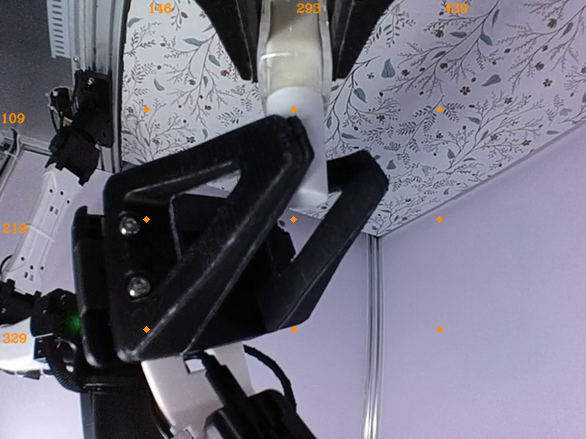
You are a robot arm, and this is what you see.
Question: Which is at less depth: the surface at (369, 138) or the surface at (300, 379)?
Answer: the surface at (369, 138)

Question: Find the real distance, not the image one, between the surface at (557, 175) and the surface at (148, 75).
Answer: 735 millimeters

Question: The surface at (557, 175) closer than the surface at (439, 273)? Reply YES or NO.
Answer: YES

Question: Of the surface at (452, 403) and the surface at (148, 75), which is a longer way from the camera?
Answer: the surface at (452, 403)

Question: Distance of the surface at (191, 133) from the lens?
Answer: 532 millimeters

